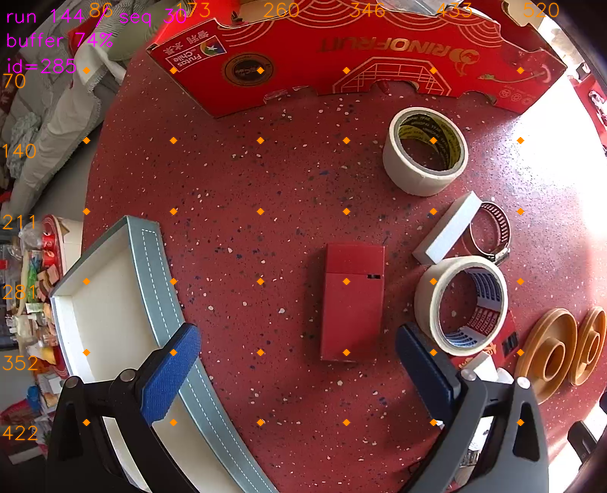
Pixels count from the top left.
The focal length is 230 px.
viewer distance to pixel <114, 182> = 16.2 cm
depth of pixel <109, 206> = 16.2 cm
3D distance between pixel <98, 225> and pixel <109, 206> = 2.4 cm
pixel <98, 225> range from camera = 16.3 cm
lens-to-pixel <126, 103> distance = 16.3 cm
